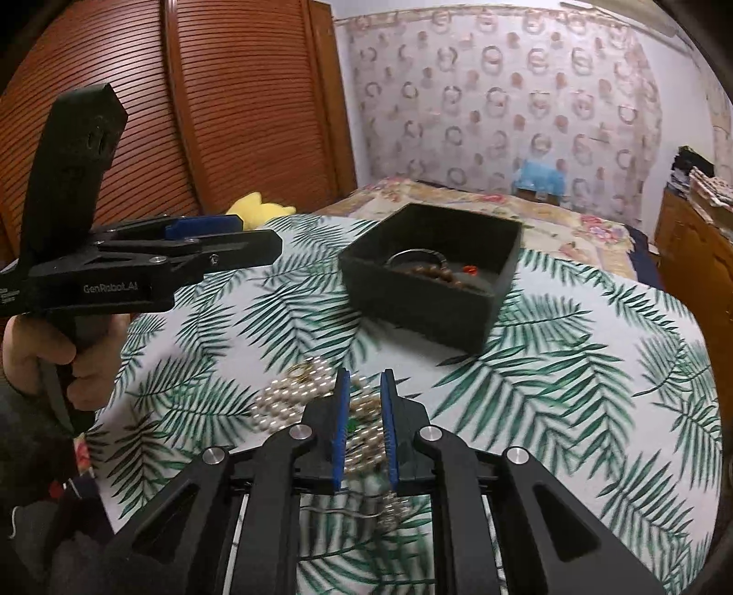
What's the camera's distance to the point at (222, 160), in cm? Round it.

82

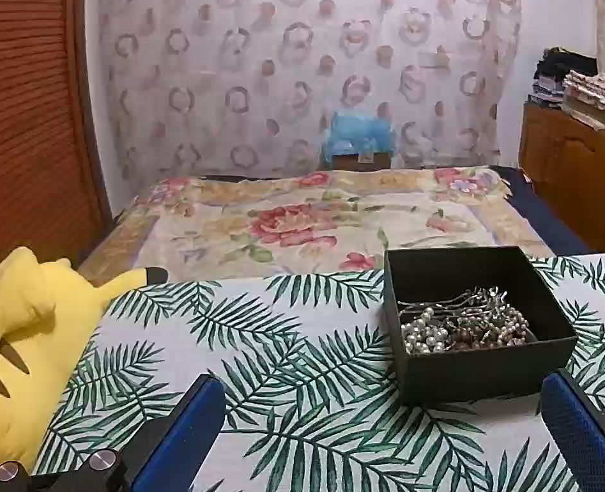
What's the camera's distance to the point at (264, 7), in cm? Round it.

177

